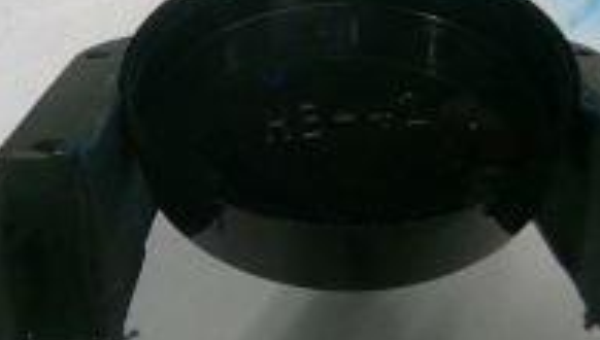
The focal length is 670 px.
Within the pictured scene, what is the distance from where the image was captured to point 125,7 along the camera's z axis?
165mm

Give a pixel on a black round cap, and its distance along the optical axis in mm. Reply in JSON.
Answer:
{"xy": [347, 115], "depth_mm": 99}

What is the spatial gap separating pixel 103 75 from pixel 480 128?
0.176ft

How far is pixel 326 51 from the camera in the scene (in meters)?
0.105

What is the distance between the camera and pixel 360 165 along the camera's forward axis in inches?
3.77

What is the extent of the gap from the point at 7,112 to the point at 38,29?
24 millimetres

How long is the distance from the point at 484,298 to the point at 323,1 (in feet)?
0.206

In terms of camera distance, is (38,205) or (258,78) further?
(258,78)

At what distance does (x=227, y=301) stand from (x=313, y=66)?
0.052m

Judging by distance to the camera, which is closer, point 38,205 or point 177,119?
point 38,205

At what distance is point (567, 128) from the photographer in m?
0.084

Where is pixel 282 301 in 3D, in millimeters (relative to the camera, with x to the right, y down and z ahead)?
(-3, 25, 130)

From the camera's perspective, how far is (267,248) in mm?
78

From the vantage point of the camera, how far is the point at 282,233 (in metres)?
0.074

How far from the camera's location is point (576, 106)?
86mm

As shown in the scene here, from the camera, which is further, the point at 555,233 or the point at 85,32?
the point at 85,32

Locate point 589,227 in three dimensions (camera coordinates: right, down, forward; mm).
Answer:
(37, 7, 87)

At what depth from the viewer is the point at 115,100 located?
0.284 feet
